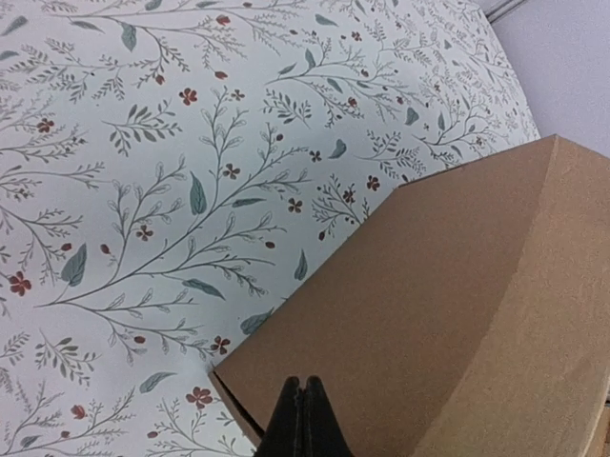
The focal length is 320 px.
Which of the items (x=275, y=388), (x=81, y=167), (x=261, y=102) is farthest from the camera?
(x=261, y=102)

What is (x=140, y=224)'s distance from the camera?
0.23 metres

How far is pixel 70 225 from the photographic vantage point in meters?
0.20

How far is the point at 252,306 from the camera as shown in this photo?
0.25 m

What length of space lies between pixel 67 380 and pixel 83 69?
0.837 feet

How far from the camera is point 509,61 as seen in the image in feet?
2.11

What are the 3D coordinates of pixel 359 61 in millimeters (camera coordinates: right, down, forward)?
(70, -196, 355)

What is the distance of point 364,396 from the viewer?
0.382ft

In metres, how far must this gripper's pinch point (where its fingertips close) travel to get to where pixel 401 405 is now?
0.04

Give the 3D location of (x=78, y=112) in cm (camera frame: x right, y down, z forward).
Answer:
(-18.3, -9.1, 21.3)

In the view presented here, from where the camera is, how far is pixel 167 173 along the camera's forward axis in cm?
24.0

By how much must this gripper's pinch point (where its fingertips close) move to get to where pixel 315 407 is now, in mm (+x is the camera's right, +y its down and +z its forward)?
(3, -6, -19)

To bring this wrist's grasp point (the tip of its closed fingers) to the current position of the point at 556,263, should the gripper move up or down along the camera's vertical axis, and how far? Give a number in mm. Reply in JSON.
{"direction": "up", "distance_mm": 35}

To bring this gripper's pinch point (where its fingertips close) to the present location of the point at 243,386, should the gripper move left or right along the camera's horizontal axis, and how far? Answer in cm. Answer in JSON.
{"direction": "left", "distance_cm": 3.7}

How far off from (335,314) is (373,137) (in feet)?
0.71

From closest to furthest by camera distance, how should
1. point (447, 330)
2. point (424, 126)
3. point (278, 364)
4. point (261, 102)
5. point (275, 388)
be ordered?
point (447, 330) < point (275, 388) < point (278, 364) < point (261, 102) < point (424, 126)

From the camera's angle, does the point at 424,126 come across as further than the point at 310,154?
Yes

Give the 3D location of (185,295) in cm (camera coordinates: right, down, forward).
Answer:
(-8.8, 5.4, 23.0)

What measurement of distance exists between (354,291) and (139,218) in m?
0.16

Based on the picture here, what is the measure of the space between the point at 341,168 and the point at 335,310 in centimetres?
16.0

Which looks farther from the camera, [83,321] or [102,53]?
[102,53]

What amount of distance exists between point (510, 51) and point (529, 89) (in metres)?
0.11

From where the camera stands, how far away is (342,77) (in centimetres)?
33.7

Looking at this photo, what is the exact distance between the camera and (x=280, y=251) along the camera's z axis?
27.0 centimetres

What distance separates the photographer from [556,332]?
9.7 centimetres

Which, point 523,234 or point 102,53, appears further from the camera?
point 102,53

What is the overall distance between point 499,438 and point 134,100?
1.033 ft
